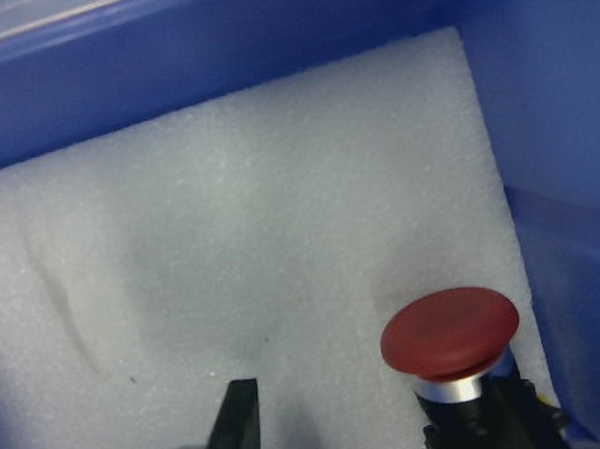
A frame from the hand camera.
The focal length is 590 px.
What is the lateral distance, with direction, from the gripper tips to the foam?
left: 4 centimeters

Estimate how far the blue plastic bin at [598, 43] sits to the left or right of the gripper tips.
right: 4 centimeters

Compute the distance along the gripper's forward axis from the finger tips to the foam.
roughly 2 centimeters

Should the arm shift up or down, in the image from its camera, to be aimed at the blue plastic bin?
up

